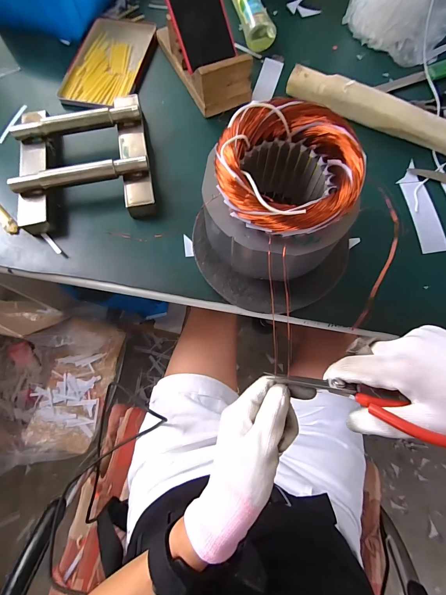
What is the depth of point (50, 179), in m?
0.382
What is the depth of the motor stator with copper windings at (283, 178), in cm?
28.7
